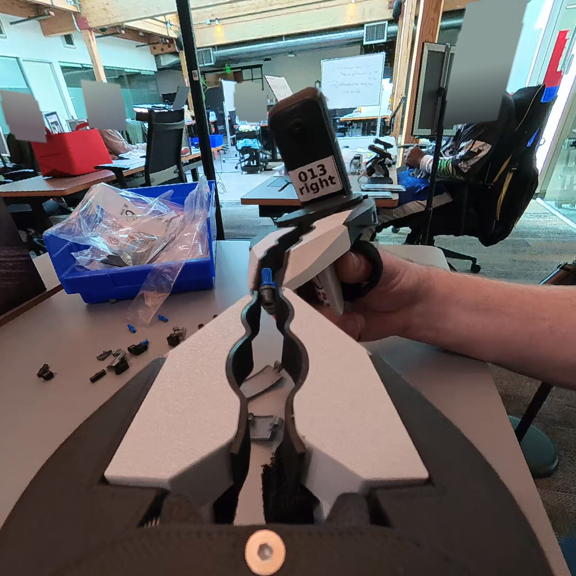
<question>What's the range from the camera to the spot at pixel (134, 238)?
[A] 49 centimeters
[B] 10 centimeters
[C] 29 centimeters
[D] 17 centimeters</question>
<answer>[A]</answer>
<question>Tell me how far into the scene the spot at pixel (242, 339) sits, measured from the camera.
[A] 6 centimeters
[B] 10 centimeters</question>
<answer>[B]</answer>
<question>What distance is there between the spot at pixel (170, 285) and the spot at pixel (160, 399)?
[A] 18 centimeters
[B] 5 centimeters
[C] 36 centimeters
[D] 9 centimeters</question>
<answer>[C]</answer>
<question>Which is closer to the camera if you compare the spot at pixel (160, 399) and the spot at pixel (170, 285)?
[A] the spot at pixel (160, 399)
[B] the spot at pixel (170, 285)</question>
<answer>[A]</answer>
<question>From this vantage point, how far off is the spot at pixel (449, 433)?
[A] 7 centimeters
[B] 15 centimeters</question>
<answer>[A]</answer>
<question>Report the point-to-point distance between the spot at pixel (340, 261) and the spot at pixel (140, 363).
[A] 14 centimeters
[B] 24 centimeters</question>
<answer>[B]</answer>
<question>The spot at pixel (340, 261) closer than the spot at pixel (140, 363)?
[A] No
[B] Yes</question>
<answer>[B]</answer>
